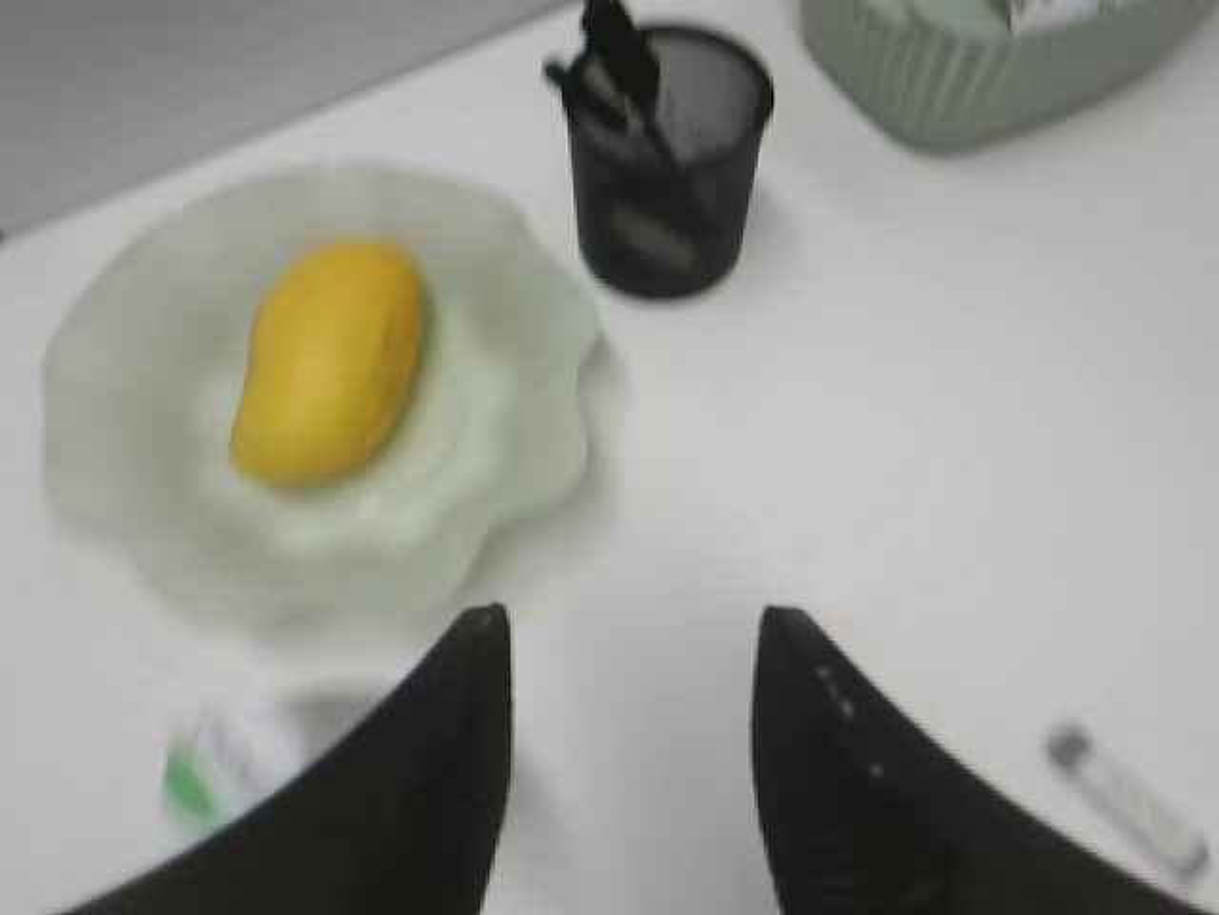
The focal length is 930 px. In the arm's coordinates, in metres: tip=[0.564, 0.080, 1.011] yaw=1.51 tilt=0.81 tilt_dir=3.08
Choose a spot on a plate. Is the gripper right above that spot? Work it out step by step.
Plate: pixel (113, 380)
Where the gripper would land: (619, 813)
Offset right in the image ≈ -0.198 m
Offset up in the image ≈ 0.154 m
Image right, in the arm's axes = (cos(yaw), sin(yaw)) = (cos(1.51), sin(1.51)) = (0.061, 0.998)
Image up, in the arm's axes = (-sin(yaw), cos(yaw)) = (-0.998, 0.061)
Move = offset right × image right + offset up × image up = -0.198 × (0.061, 0.998) + 0.154 × (-0.998, 0.061) = (-0.166, -0.188) m
Goal = tip + move = (0.564, 0.080) + (-0.166, -0.188) = (0.398, -0.108) m
Length of the move = √((-0.166)² + (-0.188)²) = 0.251 m
Lined up (within 0.02 m)? 0.251 ≥ 0.02, so no
